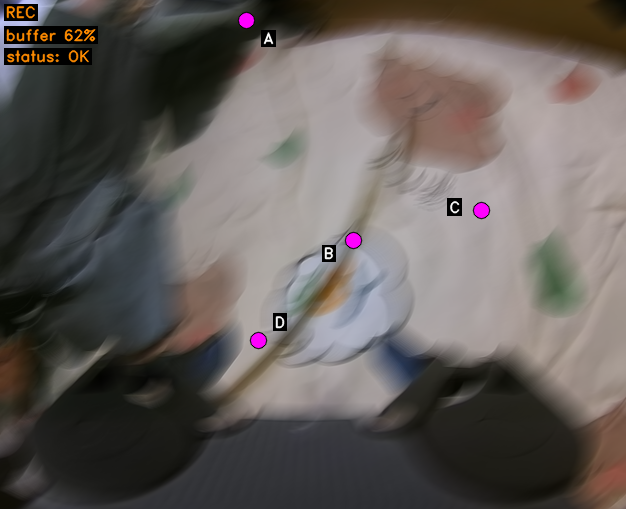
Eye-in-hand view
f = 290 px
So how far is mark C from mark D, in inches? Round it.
about 10 inches
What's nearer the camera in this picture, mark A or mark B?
mark B
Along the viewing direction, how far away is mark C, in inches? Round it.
about 10 inches
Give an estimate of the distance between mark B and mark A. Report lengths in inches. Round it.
about 21 inches
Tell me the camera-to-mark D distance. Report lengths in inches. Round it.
about 12 inches
